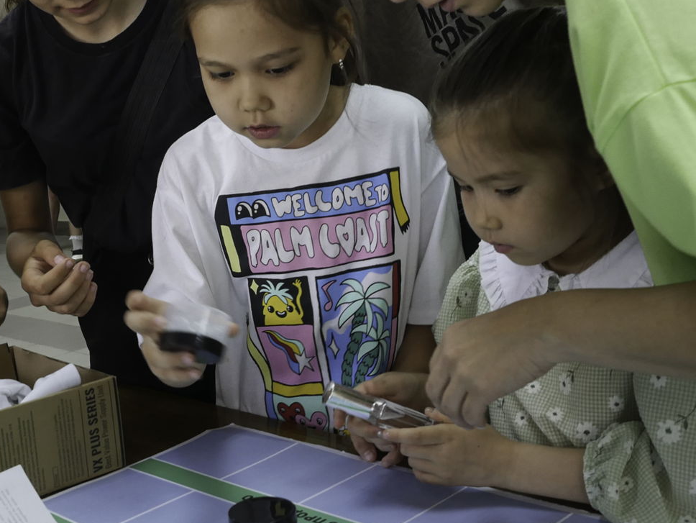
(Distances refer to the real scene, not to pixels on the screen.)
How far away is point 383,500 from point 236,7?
2.26 feet

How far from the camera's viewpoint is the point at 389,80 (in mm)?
1809

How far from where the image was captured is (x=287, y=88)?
144 cm

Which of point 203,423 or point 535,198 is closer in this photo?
point 535,198

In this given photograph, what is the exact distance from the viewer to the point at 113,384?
1.38m

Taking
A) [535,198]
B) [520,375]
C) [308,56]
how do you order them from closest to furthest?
1. [520,375]
2. [535,198]
3. [308,56]

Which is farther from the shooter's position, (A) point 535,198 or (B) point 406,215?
(B) point 406,215

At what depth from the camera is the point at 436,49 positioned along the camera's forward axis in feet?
5.61

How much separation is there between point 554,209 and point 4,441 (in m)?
0.74

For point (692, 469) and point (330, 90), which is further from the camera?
point (330, 90)

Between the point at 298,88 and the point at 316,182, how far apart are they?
0.16 meters

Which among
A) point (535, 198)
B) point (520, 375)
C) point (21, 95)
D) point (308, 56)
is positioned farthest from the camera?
point (21, 95)

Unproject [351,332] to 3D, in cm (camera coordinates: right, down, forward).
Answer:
(0, 11, 153)

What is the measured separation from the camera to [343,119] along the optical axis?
1.57 metres

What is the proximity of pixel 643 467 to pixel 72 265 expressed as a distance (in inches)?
34.6

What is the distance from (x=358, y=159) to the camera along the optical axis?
5.08 ft

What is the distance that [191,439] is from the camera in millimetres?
1450

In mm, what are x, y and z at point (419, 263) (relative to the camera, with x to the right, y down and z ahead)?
(107, 3, 1581)

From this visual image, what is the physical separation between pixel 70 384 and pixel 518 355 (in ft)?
2.35

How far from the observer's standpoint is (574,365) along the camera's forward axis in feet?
3.86

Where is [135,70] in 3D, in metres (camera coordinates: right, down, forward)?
(-0.37, -0.33, 1.74)

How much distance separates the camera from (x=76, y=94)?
5.70ft

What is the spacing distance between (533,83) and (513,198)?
0.13 m
